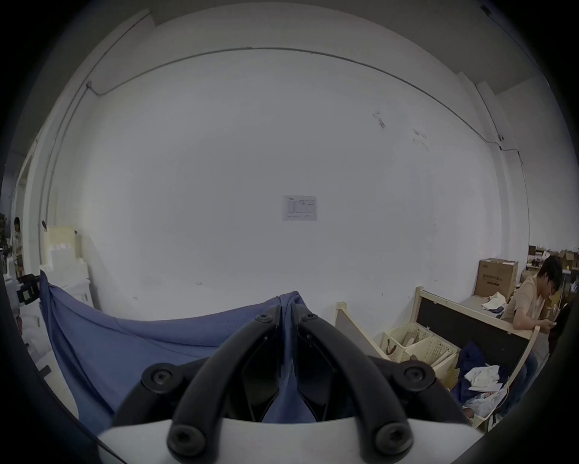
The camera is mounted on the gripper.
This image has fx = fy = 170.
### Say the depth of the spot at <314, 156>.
About 668mm.

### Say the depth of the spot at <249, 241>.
About 684mm.

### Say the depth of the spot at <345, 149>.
About 672mm.

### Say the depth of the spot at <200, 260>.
About 676mm.

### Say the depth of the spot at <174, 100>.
About 585mm.

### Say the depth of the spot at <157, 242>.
About 654mm.

